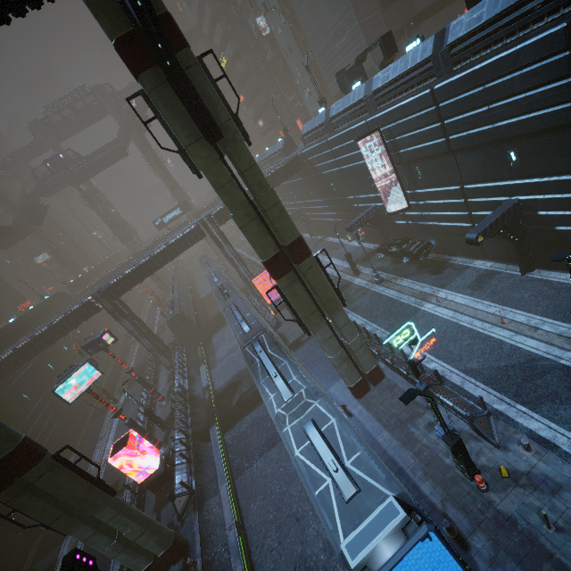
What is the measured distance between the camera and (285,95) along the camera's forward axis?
5103 cm

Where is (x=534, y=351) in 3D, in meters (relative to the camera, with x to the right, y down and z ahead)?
(11.98, 3.15, 13.71)

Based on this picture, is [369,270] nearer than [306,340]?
No

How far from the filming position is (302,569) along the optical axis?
12703 millimetres

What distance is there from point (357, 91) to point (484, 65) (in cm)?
995

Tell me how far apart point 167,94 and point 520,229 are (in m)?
18.8

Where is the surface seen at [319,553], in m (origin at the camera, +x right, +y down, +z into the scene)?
(1.54, 12.05, 12.84)

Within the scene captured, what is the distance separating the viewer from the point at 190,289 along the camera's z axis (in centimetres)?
5331

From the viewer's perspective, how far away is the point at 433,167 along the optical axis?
19078 millimetres

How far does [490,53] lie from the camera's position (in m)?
13.0

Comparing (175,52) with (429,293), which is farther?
(429,293)

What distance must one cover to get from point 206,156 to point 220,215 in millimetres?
21104

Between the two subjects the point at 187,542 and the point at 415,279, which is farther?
the point at 415,279

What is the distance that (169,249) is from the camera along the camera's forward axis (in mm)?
30781

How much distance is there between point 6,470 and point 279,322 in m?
21.0

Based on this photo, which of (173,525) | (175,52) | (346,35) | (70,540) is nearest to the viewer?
(175,52)

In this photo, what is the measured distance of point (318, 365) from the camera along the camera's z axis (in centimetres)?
2095

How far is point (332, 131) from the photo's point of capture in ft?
84.6

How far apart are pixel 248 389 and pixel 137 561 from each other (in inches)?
491

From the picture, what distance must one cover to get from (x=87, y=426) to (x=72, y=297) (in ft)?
93.5

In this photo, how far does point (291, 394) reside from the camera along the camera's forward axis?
41.9ft

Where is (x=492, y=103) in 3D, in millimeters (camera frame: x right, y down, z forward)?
(10104, -8887, 13906)

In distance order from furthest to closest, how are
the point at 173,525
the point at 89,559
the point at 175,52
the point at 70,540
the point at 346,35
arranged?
the point at 346,35 → the point at 70,540 → the point at 173,525 → the point at 89,559 → the point at 175,52
